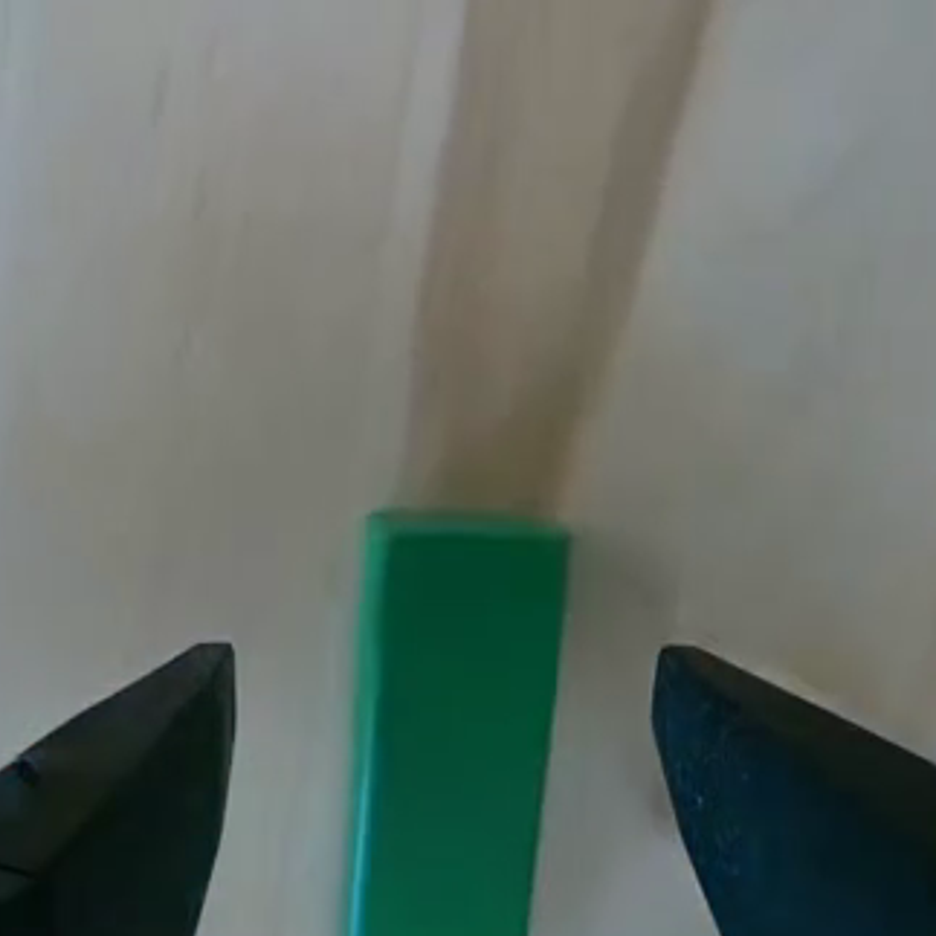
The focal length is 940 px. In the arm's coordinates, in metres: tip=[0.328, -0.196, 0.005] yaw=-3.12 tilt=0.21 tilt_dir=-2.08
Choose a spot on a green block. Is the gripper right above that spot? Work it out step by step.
Green block: at (465, 569)
Where the gripper would land: (449, 669)
Error right in the picture ≈ 0.002 m
Error up in the picture ≈ 0.013 m
Picture right, in the arm's axes = (cos(yaw), sin(yaw)) = (cos(-3.12), sin(-3.12)) = (-1.000, -0.022)
Picture up, in the arm's axes = (-sin(yaw), cos(yaw)) = (0.022, -1.000)
Move = error right × picture right + error up × picture up = 0.002 × (-1.000, -0.022) + 0.013 × (0.022, -1.000) = (-0.002, -0.013) m
Target = tip + move = (0.328, -0.196) + (-0.002, -0.013) = (0.326, -0.209) m
Distance to move = √((-0.002)² + (-0.013)²) = 0.013 m
Lined up (within 0.02 m)? 0.013 < 0.02, so yes
